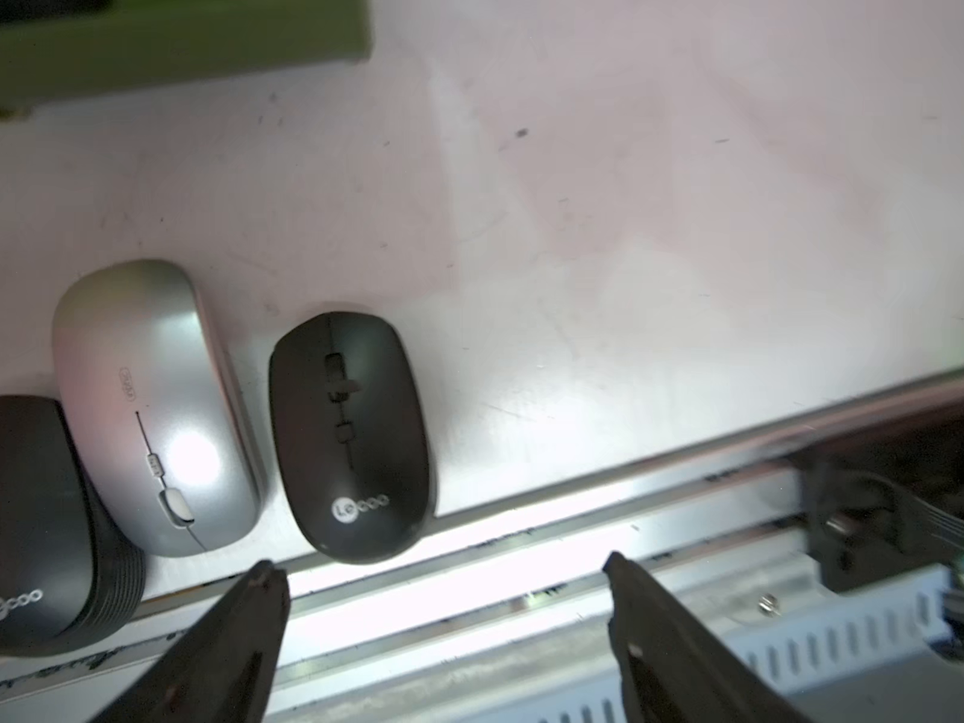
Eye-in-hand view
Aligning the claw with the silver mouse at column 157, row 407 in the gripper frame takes 103 millimeters to the left and 6 millimeters up.
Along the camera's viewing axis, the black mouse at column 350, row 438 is 148 millimeters out.
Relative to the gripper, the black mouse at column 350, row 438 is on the left.
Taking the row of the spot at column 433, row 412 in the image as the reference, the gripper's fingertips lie below it.
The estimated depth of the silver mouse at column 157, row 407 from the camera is 147 millimeters.
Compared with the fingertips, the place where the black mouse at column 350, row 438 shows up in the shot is higher.
